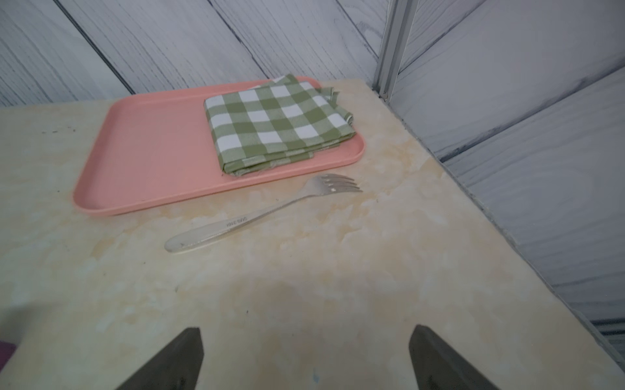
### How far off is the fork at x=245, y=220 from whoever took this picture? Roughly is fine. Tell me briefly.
Maybe 8 in.

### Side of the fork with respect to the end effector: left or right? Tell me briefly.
That's left.

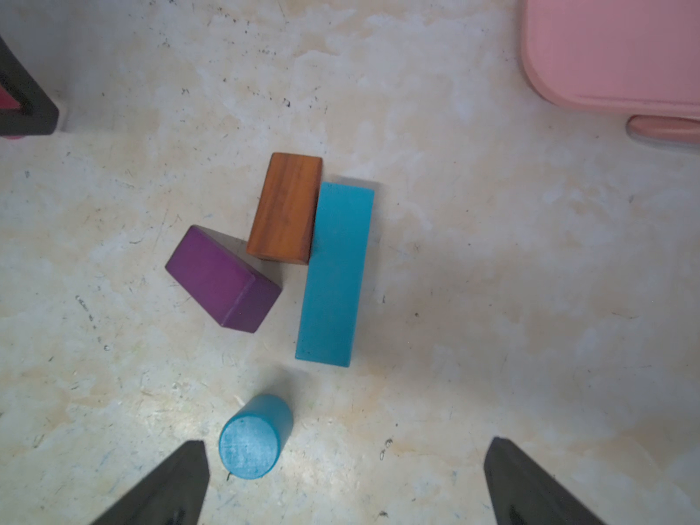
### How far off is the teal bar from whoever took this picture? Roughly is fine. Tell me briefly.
Maybe 6 in.

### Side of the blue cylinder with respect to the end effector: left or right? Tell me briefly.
That's left.

